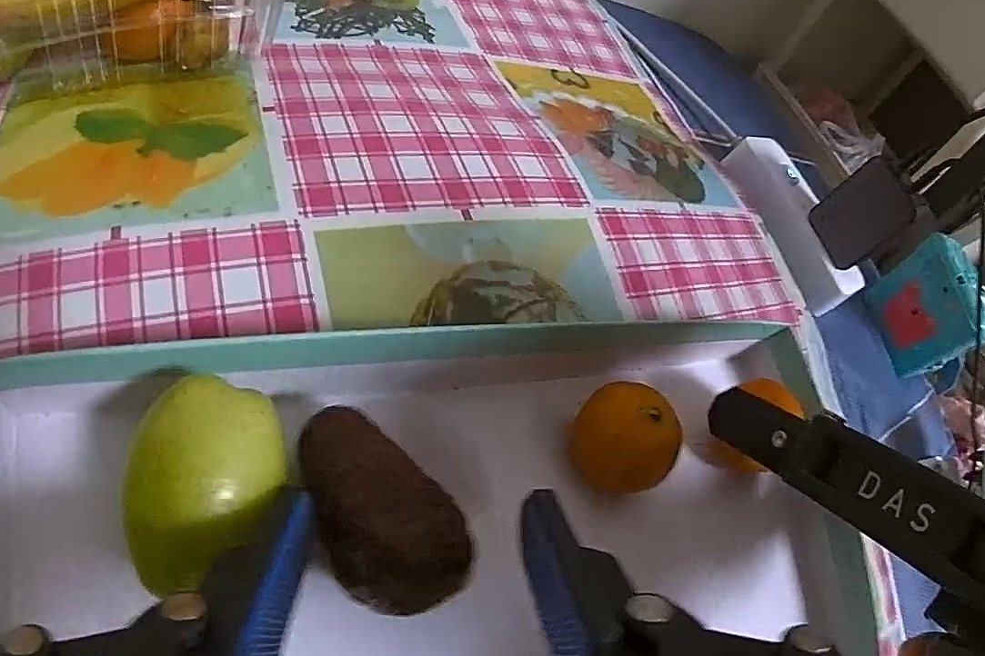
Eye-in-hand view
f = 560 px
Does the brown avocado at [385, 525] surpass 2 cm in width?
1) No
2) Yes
2
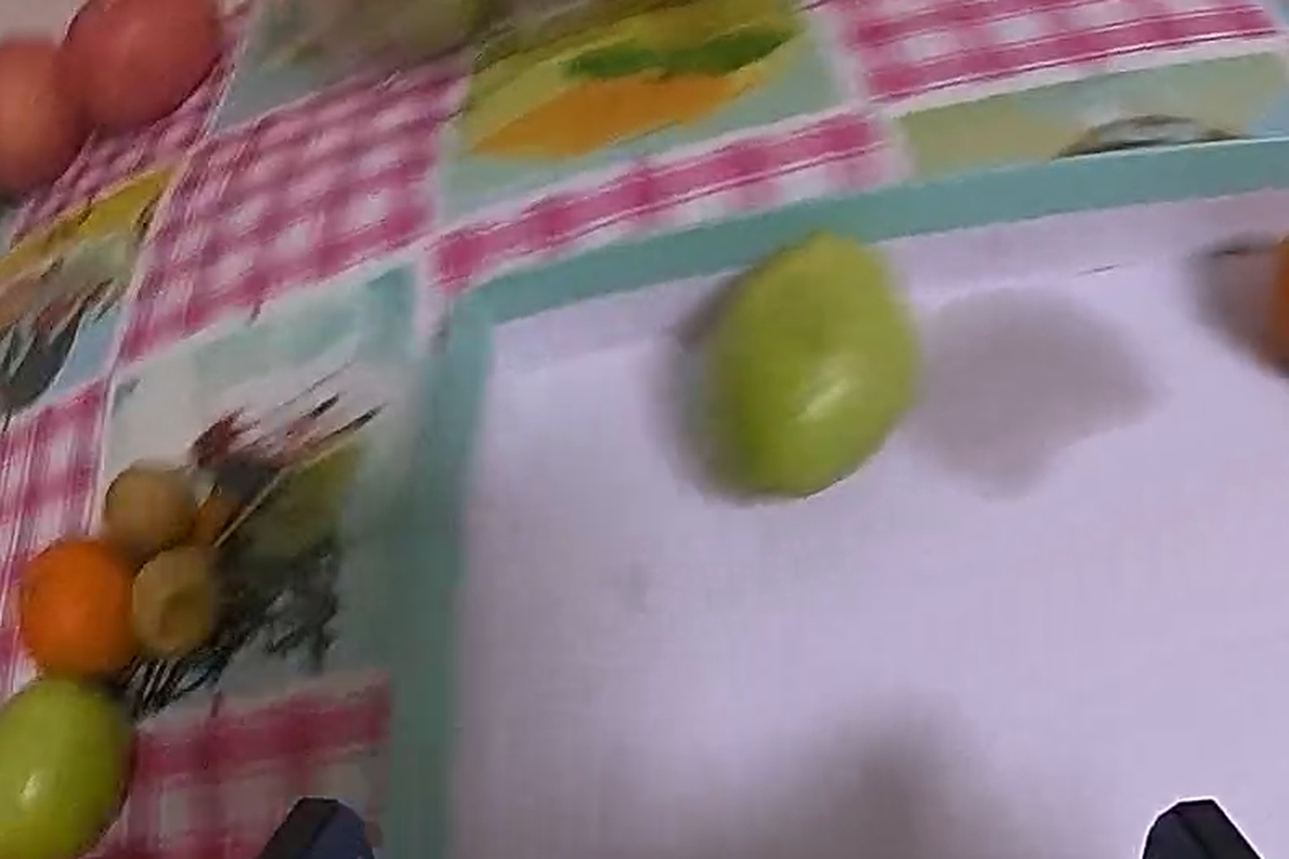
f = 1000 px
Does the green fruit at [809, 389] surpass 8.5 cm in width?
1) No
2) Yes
1
